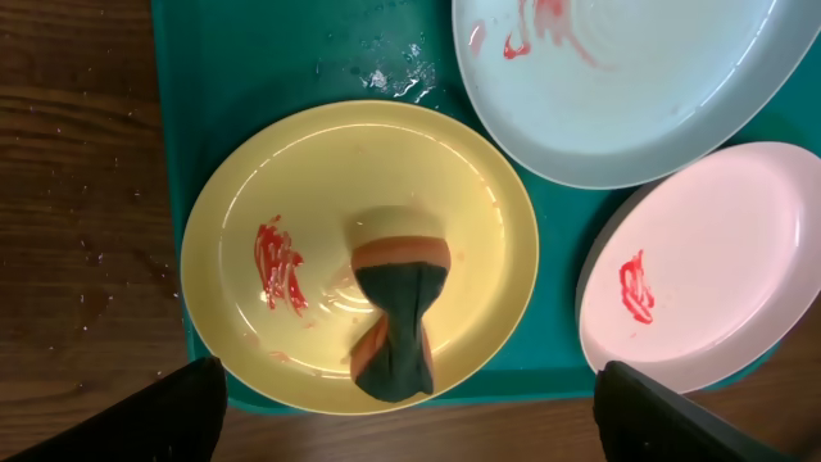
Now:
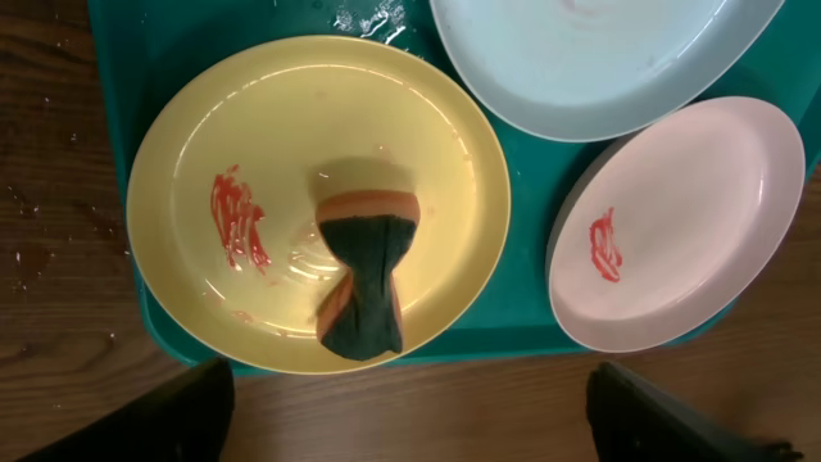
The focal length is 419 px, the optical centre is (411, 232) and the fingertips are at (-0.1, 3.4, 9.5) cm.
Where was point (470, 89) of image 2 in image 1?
[496, 141]
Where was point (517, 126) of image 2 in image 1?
[543, 175]
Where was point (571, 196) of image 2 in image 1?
[599, 241]
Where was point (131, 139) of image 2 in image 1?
[187, 194]
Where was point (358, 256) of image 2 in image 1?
[392, 300]
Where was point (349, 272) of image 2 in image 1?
[384, 315]
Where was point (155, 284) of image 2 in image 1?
[201, 324]
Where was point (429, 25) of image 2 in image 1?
[458, 85]
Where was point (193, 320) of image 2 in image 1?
[233, 359]
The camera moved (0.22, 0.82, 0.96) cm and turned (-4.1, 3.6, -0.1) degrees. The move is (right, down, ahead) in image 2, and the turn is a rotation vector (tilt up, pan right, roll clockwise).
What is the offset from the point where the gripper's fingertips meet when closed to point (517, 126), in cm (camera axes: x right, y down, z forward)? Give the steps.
Same point in image 1: (543, 175)
Lens distortion: small
With the camera's turn undone = (543, 175) rotated by (4.1, -3.6, 0.1) degrees = (516, 146)
Parallax in y = 146 - 126 = 20 px
Pixels from centre = 146 - 232 = -86 px
Depth = (focal length × move down - pixels from centre × move ahead) / parallax = (419 × 0.82 - (-86) × 0.96) / 20 = (343.58 - (-82.56)) / 20 = 426.14 / 20 = 21.3 cm
Right of the camera = (x - centre x) × depth / focal length = (517 - 411) × 21.3 / 419 = 5.4 cm
Down from the camera = (y - centre y) × depth / focal length = (126 - 232) × 21.3 / 419 = -5.4 cm
Offset = (right, down, depth) - fingertips = (5.4, -5.4, 21.3) - (-0.1, 3.4, 9.5) = (5.5, -8.8, 11.8) cm
If I closed now, would that point be between the fingertips? no
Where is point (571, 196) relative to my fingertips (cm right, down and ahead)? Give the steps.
Same point in image 1: (599, 241)
Lens distortion: small
With the camera's turn undone = (599, 241) rotated by (4.1, -3.6, 0.1) degrees = (568, 211)
Parallax in y = 211 - 196 = 15 px
Pixels from centre = 211 - 232 = -21 px
Depth = (focal length × move down - pixels from centre × move ahead) / parallax = (419 × 0.82 - (-21) × 0.96) / 15 = (343.58 - (-20.16)) / 15 = 363.74 / 15 = 24.2 cm
Right of the camera = (x - centre x) × depth / focal length = (571 - 411) × 24.2 / 419 = 9.2 cm
Down from the camera = (y - centre y) × depth / focal length = (196 - 232) × 24.2 / 419 = -2.1 cm
Offset = (right, down, depth) - fingertips = (9.2, -2.1, 24.2) - (-0.1, 3.4, 9.5) = (9.3, -5.5, 14.7) cm
If I closed now, would that point be between the fingertips? no
